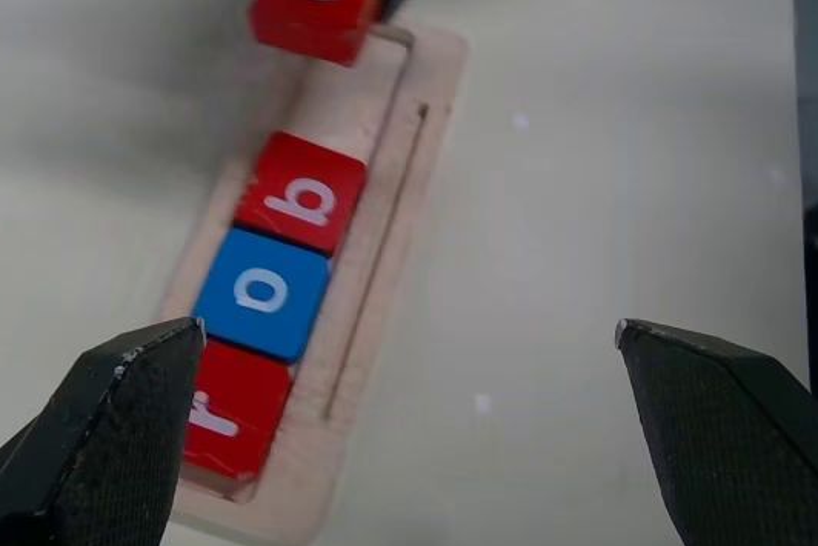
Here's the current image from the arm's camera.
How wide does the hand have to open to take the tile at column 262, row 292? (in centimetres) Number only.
3.1
